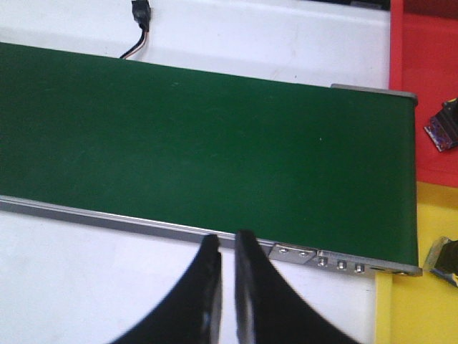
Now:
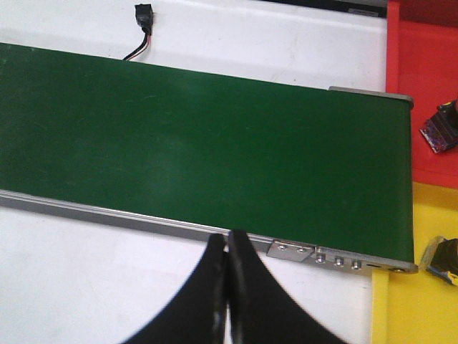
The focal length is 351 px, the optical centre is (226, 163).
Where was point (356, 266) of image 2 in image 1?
[359, 269]
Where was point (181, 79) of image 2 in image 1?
[179, 78]
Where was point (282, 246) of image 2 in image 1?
[283, 250]
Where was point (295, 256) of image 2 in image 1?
[297, 259]
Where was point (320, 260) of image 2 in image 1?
[322, 263]
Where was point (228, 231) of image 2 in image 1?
[231, 234]
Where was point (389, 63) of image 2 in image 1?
[393, 59]
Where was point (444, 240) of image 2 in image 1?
[449, 241]
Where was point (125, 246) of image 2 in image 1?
[125, 249]
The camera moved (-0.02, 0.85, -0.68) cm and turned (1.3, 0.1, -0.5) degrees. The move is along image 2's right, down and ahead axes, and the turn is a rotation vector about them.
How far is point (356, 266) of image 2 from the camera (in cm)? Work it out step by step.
Match in image 1: (359, 269)
Lens distortion: small
Without the rotation = (359, 269) rotated by (-1.3, -0.1, 0.5) degrees = (358, 279)
Shift in y = 279 − 266 = 13 px
Pixels from centre = 279 − 163 = 116 px
Depth = (focal length × move down − pixels from centre × move ahead) / shift = (351 × 0.85 − 116 × (-0.68)) / 13 = (298.35 − (-78.88)) / 13 = 377.23 / 13 = 29.0 cm
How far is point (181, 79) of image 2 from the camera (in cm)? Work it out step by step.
Match in image 1: (179, 78)
Lens distortion: small
Without the rotation = (179, 78) rotated by (-1.3, -0.1, 0.5) degrees = (179, 86)
Shift in y = 86 − 79 = 7 px, too small to triangulate
Depth by eye ≈ 34.0 cm
